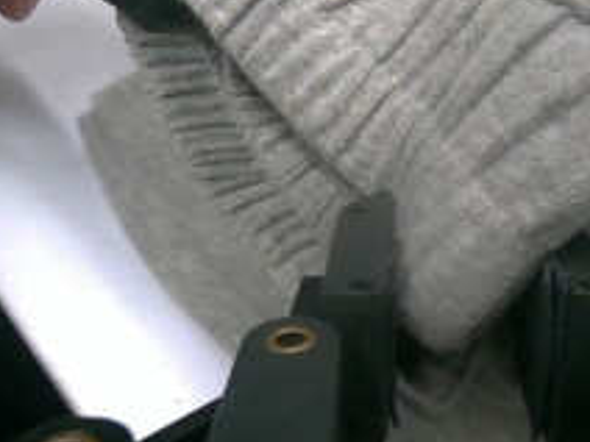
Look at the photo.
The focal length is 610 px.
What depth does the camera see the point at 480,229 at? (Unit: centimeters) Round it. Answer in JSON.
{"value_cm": 9}
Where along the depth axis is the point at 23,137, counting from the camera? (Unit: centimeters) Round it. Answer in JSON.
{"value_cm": 22}
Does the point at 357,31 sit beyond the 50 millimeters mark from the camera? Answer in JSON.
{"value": true}
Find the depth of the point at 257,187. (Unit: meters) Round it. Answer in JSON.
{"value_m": 0.15}
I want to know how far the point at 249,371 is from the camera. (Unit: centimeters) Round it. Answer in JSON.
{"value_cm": 7}
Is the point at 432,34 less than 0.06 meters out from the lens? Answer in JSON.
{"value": false}
